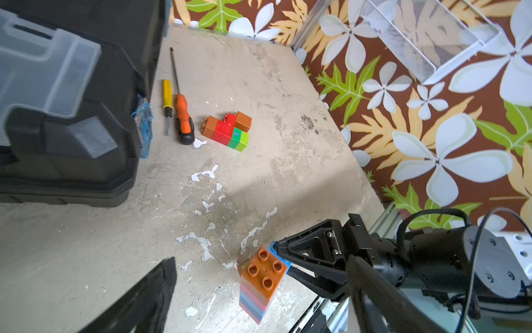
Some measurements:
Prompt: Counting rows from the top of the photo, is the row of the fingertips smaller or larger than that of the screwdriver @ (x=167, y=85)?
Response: larger

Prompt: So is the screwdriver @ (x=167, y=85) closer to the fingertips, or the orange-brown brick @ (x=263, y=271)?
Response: the orange-brown brick

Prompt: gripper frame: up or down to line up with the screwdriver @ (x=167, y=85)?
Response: up

